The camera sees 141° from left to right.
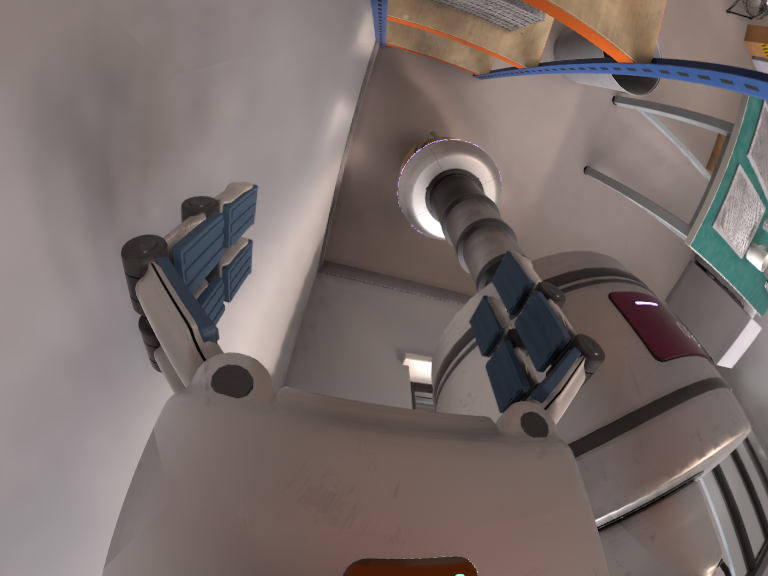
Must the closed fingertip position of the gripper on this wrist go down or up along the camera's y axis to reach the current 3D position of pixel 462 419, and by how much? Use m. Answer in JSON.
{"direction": "down", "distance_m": 0.041}

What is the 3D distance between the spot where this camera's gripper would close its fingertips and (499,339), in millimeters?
71

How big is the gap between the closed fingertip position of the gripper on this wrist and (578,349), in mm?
97

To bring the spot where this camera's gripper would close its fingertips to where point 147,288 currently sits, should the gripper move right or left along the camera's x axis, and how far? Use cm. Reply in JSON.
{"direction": "left", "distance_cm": 5.7}

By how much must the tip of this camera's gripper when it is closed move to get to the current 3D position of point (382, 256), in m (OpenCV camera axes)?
(-0.003, -0.142, 1.393)

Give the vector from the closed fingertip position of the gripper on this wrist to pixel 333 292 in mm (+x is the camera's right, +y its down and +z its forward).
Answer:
(-221, 34, 1233)

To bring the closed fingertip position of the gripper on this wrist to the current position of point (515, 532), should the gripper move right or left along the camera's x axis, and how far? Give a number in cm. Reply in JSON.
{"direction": "right", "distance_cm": 2.5}

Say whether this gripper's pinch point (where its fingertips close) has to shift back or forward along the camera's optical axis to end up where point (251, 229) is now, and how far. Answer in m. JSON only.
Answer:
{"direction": "forward", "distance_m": 0.129}

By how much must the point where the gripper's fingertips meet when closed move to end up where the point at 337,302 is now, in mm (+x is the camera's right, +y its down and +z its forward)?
(-196, 76, 1185)

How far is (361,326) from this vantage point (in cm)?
125.3

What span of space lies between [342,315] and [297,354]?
293mm

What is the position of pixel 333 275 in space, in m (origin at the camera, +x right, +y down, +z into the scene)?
(-0.242, -0.060, 1.485)

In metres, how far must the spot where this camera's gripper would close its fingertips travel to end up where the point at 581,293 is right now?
0.21

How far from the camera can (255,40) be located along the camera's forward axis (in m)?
0.14

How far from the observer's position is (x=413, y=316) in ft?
4.61

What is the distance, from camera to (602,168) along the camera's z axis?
123.5 centimetres

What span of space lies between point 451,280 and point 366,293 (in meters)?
0.48

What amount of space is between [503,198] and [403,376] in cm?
92.9

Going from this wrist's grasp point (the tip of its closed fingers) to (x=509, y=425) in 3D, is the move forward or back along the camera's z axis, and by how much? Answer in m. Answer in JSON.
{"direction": "back", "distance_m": 0.091}

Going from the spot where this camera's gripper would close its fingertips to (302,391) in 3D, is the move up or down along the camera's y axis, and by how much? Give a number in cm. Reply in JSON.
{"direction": "down", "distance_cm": 3.3}
